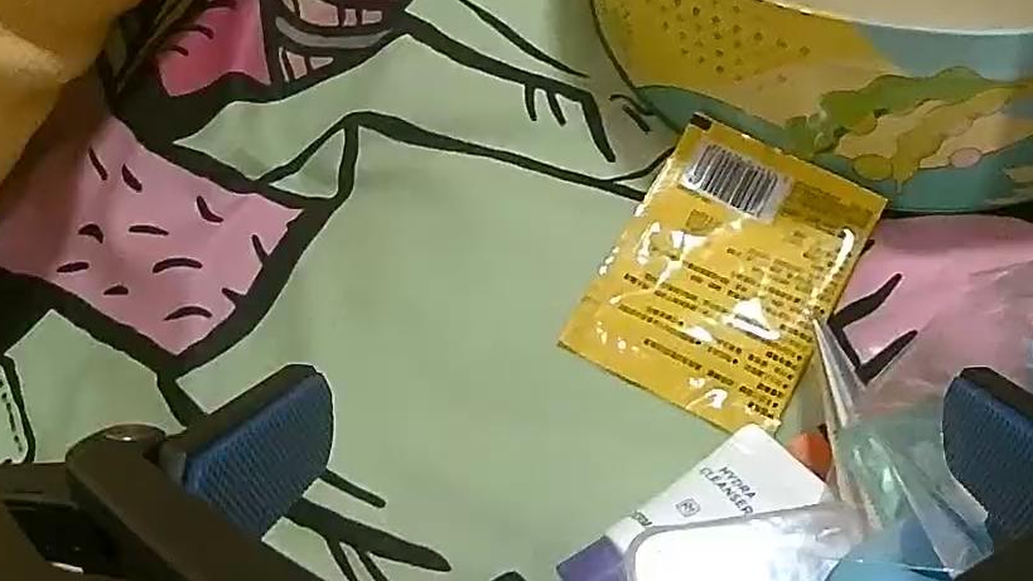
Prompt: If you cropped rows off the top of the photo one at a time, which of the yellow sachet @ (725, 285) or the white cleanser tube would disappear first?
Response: the yellow sachet

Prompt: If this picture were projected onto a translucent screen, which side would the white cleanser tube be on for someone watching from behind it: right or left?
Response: left

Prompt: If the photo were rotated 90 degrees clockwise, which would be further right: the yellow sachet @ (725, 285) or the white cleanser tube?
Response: the yellow sachet

